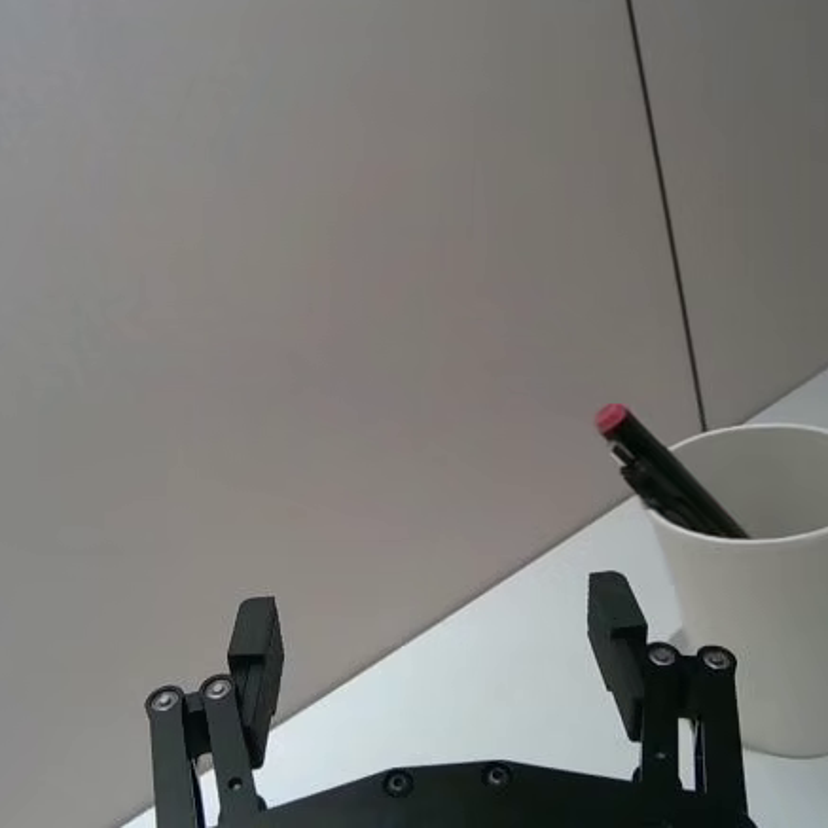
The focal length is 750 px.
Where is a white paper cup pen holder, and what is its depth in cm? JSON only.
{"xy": [781, 584], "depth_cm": 26.3}
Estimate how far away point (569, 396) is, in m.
0.470
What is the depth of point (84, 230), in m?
0.321
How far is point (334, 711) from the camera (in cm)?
39.4
